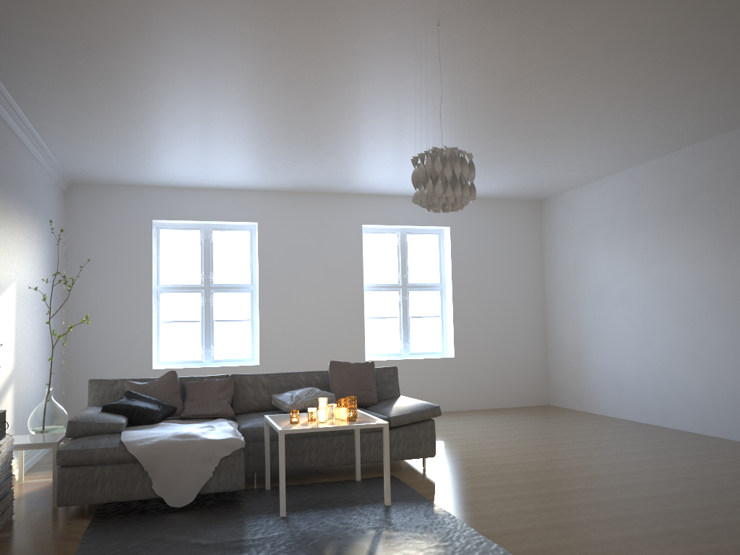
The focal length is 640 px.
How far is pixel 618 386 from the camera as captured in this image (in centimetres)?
730

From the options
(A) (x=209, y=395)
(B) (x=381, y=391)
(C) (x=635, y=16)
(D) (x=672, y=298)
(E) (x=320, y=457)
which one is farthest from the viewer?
(D) (x=672, y=298)

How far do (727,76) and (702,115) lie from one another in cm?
88

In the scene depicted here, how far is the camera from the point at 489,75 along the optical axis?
4.37 m

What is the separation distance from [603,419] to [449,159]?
16.0 feet

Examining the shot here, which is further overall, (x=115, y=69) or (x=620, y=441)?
(x=620, y=441)

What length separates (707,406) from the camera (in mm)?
6062

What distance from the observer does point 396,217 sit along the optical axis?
8.23 meters

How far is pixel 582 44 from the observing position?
12.9ft

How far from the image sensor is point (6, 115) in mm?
4668

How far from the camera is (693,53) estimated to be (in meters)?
4.09

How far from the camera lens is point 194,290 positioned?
25.2 feet

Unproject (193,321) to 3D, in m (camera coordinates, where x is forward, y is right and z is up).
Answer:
(7.67, -2.11, -0.41)

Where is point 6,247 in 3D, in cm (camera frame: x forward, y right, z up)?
(476, -270, 30)

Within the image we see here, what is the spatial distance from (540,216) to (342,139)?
4.04 metres

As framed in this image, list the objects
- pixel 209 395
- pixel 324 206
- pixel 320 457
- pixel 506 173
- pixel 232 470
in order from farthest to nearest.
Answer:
pixel 324 206, pixel 506 173, pixel 209 395, pixel 320 457, pixel 232 470

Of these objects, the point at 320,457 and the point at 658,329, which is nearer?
the point at 320,457

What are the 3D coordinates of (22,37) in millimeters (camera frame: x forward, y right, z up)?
(3644, -1975, 1424)

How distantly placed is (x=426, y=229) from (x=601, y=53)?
182 inches

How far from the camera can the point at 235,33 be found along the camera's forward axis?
3668mm

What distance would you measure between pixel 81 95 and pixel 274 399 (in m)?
2.66

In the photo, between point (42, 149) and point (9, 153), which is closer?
point (9, 153)

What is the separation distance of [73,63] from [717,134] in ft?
17.7
